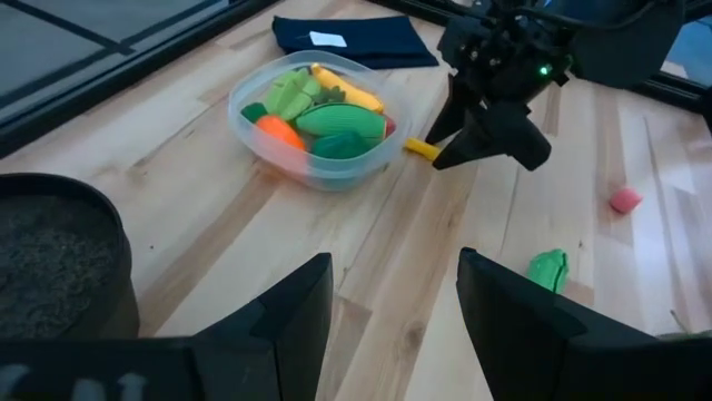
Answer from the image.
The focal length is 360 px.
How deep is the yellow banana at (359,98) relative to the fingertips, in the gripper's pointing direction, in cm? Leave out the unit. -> 32.0
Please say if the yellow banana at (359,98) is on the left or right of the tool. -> left
